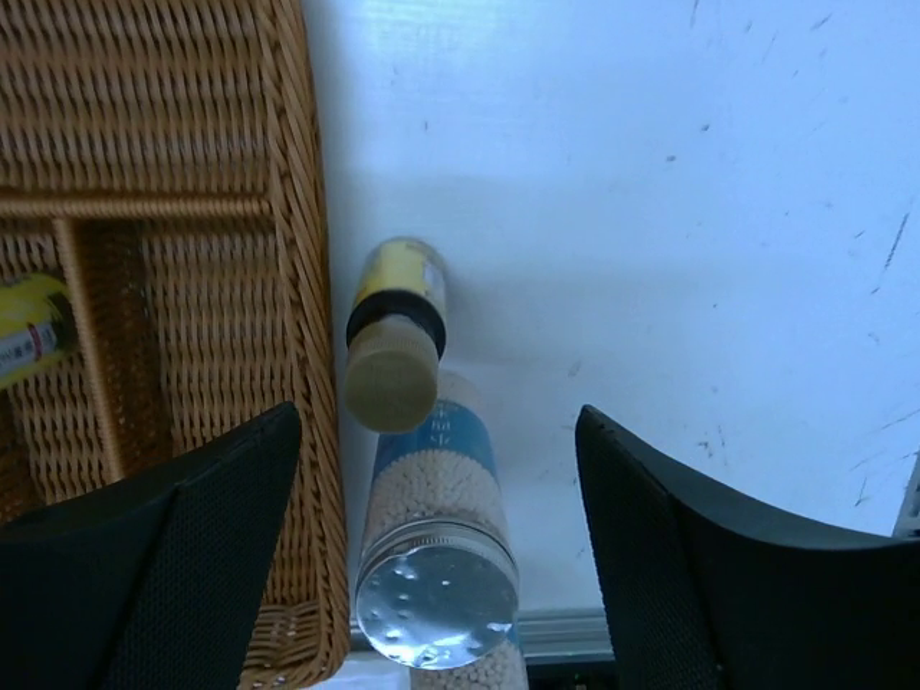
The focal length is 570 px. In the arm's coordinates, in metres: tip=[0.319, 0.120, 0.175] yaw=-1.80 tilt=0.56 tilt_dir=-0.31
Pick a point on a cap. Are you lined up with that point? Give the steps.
Cap: at (391, 370)
Spot straight below the gripper: (436, 394)
Gap right in the picture ≈ -0.013 m
Gap up in the picture ≈ 0.007 m
Picture right, in the arm's axes = (cos(yaw), sin(yaw)) = (cos(-1.80), sin(-1.80)) = (-0.227, -0.974)
Picture up, in the arm's axes = (-sin(yaw), cos(yaw)) = (0.974, -0.227)
Move = gap right · picture right + gap up · picture up = -0.013 · (-0.227, -0.974) + 0.007 · (0.974, -0.227) = (0.010, 0.011) m
Target = tip + move = (0.319, 0.120) + (0.010, 0.011) = (0.329, 0.131) m
Distance to move = √(0.010² + 0.011²) = 0.015 m
Lined up (within 0.02 m)? 0.015 < 0.02, so yes
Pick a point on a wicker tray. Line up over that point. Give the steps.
Wicker tray: at (161, 171)
Spot straight below the gripper: (436, 394)
Gap right in the picture ≈ -0.133 m
Gap up in the picture ≈ 0.059 m
Picture right, in the arm's axes = (cos(yaw), sin(yaw)) = (cos(-1.80), sin(-1.80)) = (-0.227, -0.974)
Picture up, in the arm's axes = (-sin(yaw), cos(yaw)) = (0.974, -0.227)
Move = gap right · picture right + gap up · picture up = -0.133 · (-0.227, -0.974) + 0.059 · (0.974, -0.227) = (0.088, 0.116) m
Target = tip + move = (0.319, 0.120) + (0.088, 0.116) = (0.407, 0.236) m
Distance to move = √(0.088² + 0.116²) = 0.146 m
Lined up before the move (within 0.02 m)? 0.146 ≥ 0.02, so no
